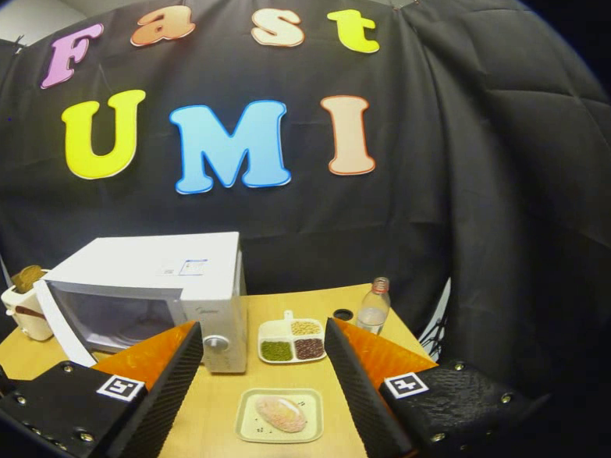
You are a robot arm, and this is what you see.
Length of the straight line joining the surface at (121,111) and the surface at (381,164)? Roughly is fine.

87 centimetres

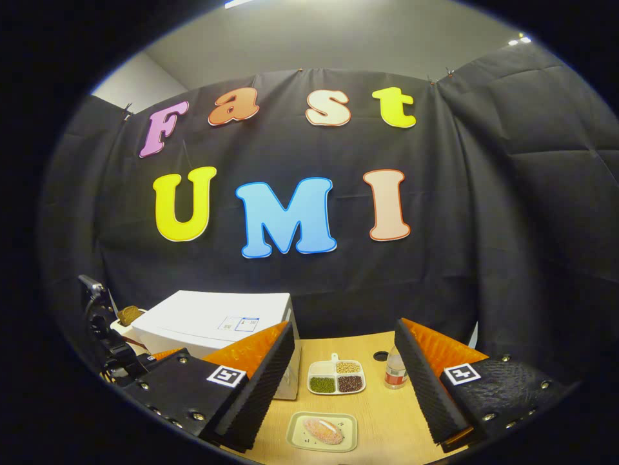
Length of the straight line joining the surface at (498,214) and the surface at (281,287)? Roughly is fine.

84 centimetres

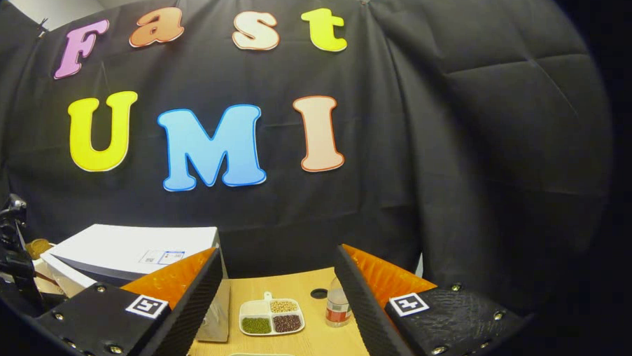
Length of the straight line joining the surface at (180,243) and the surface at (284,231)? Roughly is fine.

41 centimetres

